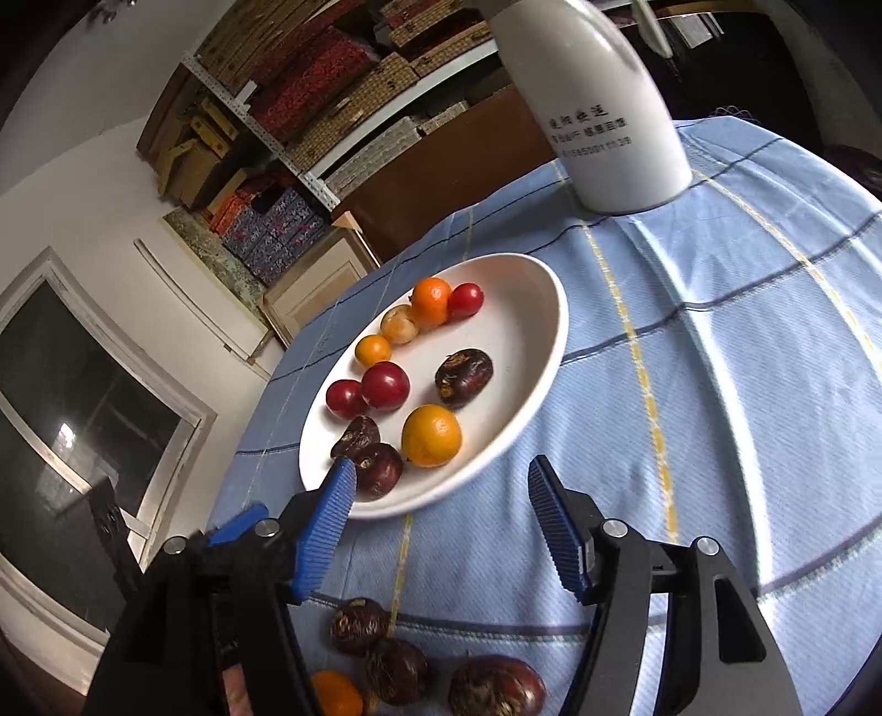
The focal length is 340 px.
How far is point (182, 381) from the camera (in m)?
1.071
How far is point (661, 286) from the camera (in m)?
0.193
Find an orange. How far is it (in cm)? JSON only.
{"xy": [430, 433], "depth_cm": 19.5}
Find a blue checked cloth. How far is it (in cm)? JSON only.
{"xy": [715, 399], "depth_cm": 13.0}
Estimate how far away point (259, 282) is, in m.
1.476
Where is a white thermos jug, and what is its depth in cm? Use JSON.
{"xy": [626, 157], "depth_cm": 22.5}
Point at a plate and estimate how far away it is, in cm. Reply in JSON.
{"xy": [522, 321], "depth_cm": 25.1}
